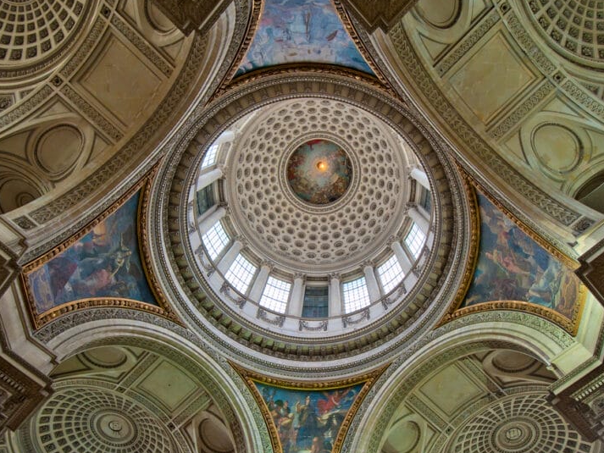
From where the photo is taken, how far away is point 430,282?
1623 cm

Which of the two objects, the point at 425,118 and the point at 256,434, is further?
the point at 256,434

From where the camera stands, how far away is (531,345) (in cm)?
1188

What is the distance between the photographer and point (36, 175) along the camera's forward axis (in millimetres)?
12447

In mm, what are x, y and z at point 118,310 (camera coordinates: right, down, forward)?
(-5132, 2360, 13680)

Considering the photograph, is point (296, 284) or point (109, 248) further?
point (296, 284)

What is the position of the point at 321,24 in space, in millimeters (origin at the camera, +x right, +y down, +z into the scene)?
(514, -5154, 12628)

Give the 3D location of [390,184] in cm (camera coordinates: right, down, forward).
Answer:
(445, -212, 2435)

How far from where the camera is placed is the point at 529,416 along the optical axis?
15.7 m

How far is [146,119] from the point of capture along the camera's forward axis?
481 inches

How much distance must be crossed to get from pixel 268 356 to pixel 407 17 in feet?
38.3

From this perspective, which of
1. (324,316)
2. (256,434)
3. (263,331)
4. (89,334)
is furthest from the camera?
(324,316)

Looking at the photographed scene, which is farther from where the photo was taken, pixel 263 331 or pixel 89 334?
pixel 263 331

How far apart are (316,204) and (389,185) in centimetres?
418

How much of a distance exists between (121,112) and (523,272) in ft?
37.1

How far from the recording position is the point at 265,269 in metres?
23.5

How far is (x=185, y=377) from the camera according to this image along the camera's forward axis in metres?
15.6

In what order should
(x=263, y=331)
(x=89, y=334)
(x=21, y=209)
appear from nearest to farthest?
(x=21, y=209) < (x=89, y=334) < (x=263, y=331)

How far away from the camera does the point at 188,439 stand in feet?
51.7

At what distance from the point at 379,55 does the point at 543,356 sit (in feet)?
27.0

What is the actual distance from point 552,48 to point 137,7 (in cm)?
980

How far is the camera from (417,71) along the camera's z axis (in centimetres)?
1148

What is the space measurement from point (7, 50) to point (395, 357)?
13817 millimetres
